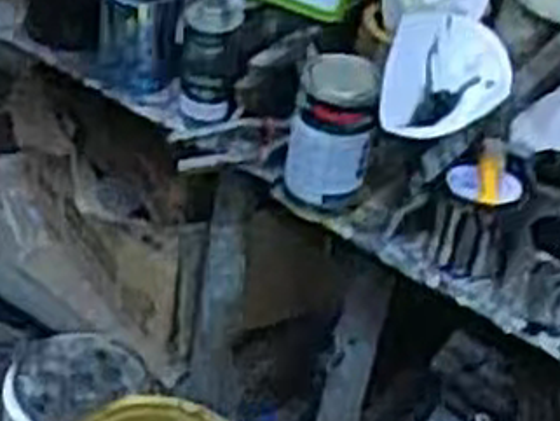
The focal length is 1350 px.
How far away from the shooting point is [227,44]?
124.1cm

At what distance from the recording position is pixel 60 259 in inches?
64.70

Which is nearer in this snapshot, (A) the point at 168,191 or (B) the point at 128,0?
(B) the point at 128,0

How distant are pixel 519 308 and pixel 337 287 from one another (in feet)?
1.168

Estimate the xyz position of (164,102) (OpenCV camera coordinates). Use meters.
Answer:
(-0.109, -0.102, 1.271)

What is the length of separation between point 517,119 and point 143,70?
0.370m

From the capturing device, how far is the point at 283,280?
1446 mm

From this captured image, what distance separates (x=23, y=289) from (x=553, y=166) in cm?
71.9

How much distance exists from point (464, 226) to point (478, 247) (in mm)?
21

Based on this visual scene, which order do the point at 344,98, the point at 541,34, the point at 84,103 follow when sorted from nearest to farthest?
the point at 344,98 < the point at 541,34 < the point at 84,103

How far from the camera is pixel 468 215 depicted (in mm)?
1130

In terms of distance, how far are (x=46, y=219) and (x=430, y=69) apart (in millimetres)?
700

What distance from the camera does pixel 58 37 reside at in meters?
1.352

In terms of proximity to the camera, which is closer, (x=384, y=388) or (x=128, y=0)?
(x=128, y=0)

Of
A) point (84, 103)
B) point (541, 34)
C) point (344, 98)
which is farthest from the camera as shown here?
point (84, 103)

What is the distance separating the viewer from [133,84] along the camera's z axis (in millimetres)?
1278

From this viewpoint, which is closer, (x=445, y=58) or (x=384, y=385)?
(x=445, y=58)

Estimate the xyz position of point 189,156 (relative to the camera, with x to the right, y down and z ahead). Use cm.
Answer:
(-8.1, -4.8, 120.3)

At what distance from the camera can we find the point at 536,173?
1.209 meters

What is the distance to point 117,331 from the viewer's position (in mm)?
1540

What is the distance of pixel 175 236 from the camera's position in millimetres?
1459

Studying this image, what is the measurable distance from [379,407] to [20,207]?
0.551 metres

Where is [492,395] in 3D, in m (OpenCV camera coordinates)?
(0.231, 0.201, 1.490)
